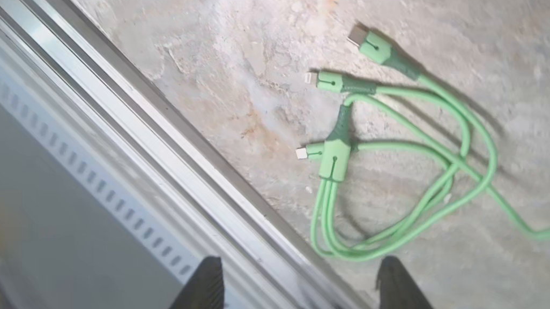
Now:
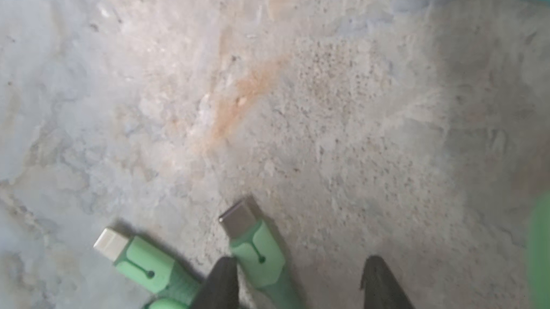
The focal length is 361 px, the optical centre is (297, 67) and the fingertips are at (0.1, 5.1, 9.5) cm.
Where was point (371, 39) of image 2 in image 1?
out of view
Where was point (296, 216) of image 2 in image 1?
[387, 20]
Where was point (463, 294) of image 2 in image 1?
[514, 11]
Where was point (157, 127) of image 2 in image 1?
[303, 14]
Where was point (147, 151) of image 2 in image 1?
[305, 28]
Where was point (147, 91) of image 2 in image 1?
[292, 0]
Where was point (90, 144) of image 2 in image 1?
[283, 38]
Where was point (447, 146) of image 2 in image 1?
out of view
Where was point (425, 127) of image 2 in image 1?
out of view
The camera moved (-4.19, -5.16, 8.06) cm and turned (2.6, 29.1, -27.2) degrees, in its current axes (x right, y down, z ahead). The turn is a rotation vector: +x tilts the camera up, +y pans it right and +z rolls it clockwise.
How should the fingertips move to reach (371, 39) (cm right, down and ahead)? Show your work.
In image 1: out of view, so can't triangulate
Depth: about 9.0 cm
Right of the camera = (x - centre x) * depth / focal length = (371 - 297) * 9.0 / 361 = 1.8 cm
Down from the camera = (y - centre y) * depth / focal length = (39 - 67) * 9.0 / 361 = -0.7 cm
Offset = (right, down, depth) - fingertips = (1.8, -0.7, 9.0) - (0.1, 5.1, 9.5) = (1.7, -5.8, -0.5) cm
Would closing now pinch that exact spot? no
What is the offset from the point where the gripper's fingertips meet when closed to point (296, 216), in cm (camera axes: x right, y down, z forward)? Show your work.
In image 1: (387, 20)
Lens distortion: small, but non-square pixels can throw off triangulation
Depth: about 10.1 cm
Right of the camera: about 0.0 cm
Down from the camera: about 3.9 cm
Offset = (right, down, depth) - fingertips = (0.0, 3.9, 10.1) - (0.1, 5.1, 9.5) = (-0.1, -1.2, 0.6) cm
Would closing now pinch that exact spot? maybe
